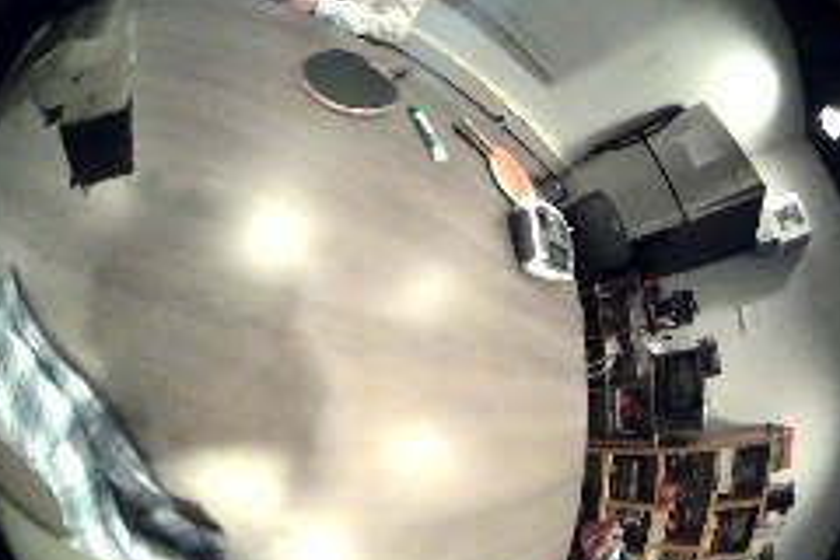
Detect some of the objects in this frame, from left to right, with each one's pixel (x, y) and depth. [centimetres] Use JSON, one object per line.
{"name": "black ping pong paddle", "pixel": [344, 82], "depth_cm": 30.1}
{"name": "white electronic device", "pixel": [540, 239], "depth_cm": 43.7}

